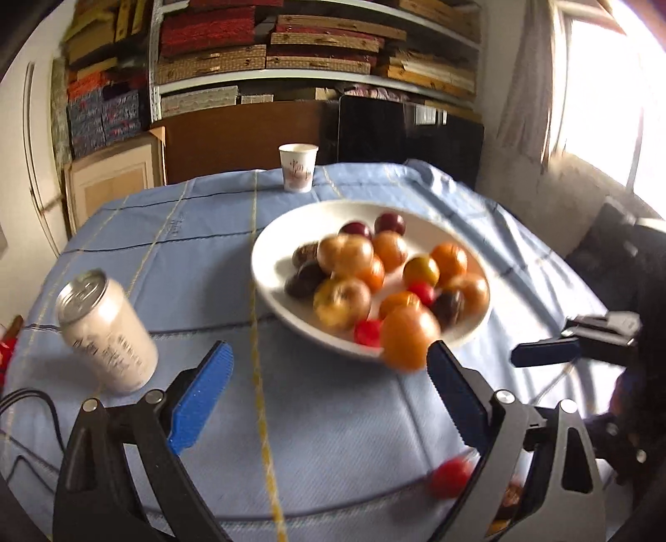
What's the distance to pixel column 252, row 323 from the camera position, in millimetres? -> 228 mm
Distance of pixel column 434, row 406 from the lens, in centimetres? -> 17.3 cm
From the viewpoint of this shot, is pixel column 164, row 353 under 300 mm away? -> Yep
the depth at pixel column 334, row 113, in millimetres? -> 1131 mm
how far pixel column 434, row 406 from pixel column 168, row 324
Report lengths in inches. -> 10.0 in
